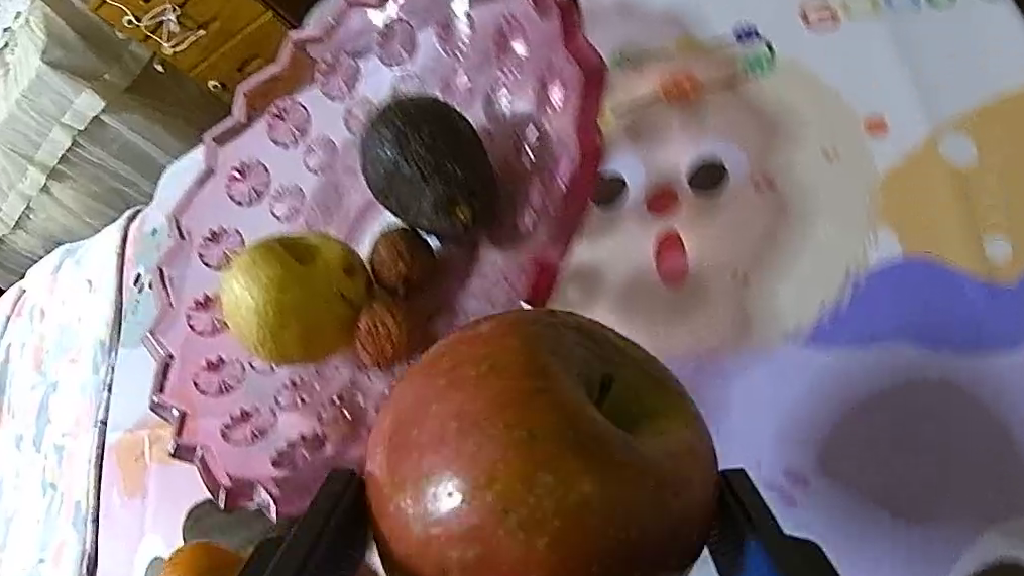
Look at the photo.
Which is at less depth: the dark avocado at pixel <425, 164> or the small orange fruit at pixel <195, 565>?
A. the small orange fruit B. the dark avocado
A. the small orange fruit
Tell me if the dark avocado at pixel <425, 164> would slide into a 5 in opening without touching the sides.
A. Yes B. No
A. Yes
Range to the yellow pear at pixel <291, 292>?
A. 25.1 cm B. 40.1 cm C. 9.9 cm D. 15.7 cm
A. 25.1 cm
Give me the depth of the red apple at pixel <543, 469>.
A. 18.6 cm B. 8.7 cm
B. 8.7 cm
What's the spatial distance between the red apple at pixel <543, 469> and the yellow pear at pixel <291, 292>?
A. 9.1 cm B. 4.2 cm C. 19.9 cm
C. 19.9 cm
